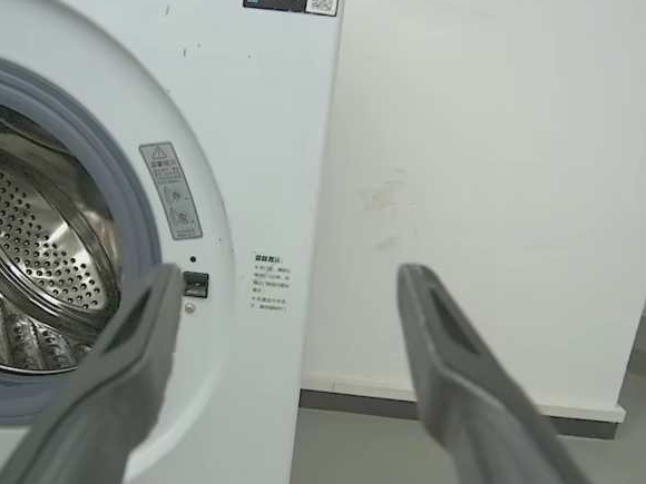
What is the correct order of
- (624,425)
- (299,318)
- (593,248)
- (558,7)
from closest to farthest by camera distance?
(299,318) → (558,7) → (593,248) → (624,425)

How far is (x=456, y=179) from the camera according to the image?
103.1 centimetres

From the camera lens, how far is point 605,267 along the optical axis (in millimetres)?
1083

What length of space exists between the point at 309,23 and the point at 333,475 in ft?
2.642

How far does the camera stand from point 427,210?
3.426 ft

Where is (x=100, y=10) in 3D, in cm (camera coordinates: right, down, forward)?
(-16.0, -16.6, 38.2)

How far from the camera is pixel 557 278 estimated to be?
3.567ft

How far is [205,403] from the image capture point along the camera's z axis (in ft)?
1.548

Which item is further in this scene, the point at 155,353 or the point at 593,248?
the point at 593,248

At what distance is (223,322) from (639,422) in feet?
3.814

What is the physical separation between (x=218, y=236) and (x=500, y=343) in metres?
0.828

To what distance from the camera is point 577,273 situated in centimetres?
108.6

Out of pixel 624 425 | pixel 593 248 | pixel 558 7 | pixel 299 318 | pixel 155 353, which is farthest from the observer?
pixel 624 425

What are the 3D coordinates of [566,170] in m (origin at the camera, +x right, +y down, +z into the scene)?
(0.436, -0.129, 1.031)

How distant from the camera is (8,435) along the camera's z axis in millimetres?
496

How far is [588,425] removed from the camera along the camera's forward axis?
3.824 ft

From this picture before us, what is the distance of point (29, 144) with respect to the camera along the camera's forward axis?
0.769m

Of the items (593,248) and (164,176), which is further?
(593,248)

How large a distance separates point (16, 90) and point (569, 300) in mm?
1019

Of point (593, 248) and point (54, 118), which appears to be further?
point (593, 248)

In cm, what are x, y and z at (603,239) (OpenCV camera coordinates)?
(52.0, -0.4, 106.8)

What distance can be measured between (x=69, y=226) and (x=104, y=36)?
19.91 inches

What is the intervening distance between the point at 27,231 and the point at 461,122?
752 millimetres
